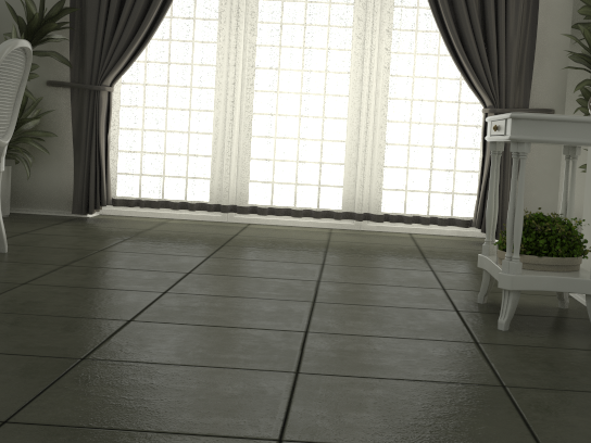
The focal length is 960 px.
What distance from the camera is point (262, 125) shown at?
690 cm

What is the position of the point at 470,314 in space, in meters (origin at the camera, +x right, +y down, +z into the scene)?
(0.70, 0.37, 3.84)

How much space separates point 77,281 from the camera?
4.12 m

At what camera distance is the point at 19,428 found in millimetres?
2116

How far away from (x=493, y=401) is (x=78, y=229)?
13.5 feet

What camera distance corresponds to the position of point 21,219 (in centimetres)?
658

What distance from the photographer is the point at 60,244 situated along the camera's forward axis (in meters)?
5.34

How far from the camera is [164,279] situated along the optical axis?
4.31 metres

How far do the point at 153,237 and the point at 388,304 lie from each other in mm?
2381

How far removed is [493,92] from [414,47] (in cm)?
68

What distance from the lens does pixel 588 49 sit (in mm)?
6362

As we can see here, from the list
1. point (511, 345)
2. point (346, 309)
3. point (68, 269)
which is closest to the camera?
point (511, 345)

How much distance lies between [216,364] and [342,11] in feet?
14.6

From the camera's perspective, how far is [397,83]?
682cm

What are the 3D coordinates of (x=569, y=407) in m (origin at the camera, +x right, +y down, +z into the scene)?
(0.72, 0.49, 2.51)

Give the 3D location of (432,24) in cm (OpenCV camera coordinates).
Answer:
(97, -140, 675)

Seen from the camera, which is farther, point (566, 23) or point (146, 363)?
point (566, 23)

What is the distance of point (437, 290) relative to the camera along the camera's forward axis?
174 inches

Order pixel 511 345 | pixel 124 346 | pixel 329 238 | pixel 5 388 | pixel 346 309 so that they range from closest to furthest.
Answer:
pixel 5 388, pixel 124 346, pixel 511 345, pixel 346 309, pixel 329 238

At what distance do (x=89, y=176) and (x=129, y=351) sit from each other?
404 centimetres

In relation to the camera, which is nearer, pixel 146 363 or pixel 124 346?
pixel 146 363

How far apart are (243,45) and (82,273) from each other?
9.71 feet

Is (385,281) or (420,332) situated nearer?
(420,332)
